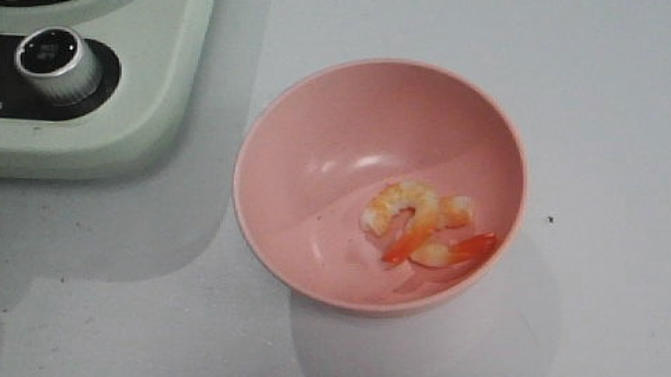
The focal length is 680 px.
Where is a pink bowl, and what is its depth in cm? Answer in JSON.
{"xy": [363, 127], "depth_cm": 35.9}
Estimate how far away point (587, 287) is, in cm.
35.0
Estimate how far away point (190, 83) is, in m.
0.36
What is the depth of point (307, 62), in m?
0.42
